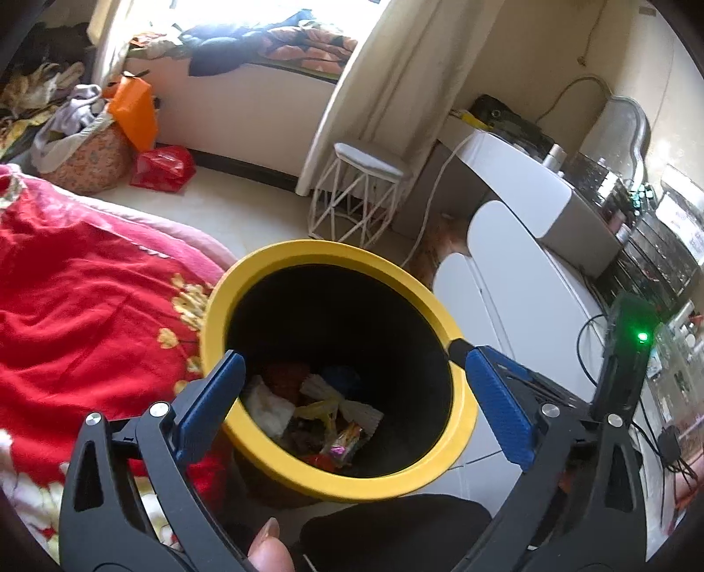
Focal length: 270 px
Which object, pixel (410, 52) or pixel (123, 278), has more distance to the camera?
Pixel (410, 52), by depth.
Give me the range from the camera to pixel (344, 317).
That's 359 mm.
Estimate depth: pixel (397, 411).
It's about 326 mm away.
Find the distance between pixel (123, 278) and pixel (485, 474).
Estimated: 612 mm.
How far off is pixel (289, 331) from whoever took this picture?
I'd estimate 351 mm.
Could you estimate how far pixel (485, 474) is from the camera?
Somewhere near 361 mm.
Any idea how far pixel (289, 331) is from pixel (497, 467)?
approx 439 mm
